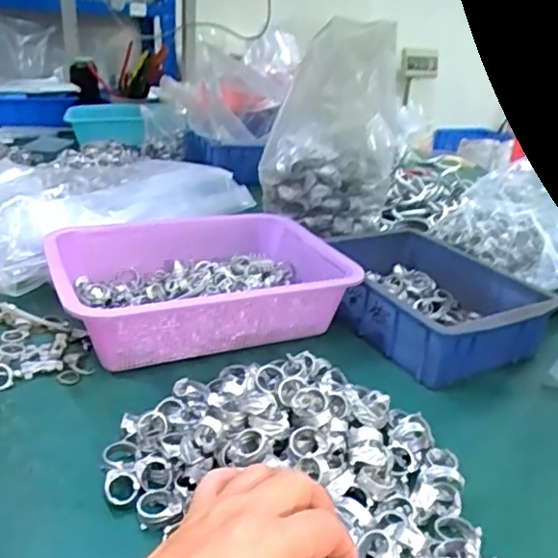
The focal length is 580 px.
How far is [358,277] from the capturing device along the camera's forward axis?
601mm

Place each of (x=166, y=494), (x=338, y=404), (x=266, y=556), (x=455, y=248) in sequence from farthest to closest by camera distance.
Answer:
(x=455, y=248)
(x=338, y=404)
(x=166, y=494)
(x=266, y=556)

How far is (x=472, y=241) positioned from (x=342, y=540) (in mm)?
514

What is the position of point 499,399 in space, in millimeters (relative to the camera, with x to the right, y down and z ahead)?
(212, 116, 553)

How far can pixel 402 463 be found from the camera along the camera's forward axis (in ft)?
1.472

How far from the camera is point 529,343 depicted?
0.613 meters

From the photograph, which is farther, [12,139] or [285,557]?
[12,139]

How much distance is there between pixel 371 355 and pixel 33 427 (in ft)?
1.104

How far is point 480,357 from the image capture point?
22.57 inches

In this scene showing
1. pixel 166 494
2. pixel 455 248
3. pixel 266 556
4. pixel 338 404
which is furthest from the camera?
pixel 455 248

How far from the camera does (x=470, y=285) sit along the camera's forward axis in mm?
705

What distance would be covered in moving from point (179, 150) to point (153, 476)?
0.926m

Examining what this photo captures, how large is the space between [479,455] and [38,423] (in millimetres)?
361

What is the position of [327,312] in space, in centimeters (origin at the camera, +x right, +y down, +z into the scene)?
(5.2, 3.5, 61.4)

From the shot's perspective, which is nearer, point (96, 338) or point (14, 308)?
point (96, 338)

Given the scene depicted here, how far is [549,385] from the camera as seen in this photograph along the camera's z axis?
0.586 metres

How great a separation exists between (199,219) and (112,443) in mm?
354

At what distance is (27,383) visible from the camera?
0.517 meters

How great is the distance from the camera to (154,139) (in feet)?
3.895

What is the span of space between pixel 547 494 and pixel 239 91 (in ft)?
3.611

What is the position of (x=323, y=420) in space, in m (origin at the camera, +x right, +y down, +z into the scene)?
(0.033, 0.106, 0.430)

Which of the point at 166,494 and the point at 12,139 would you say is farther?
the point at 12,139

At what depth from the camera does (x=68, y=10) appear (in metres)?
2.026
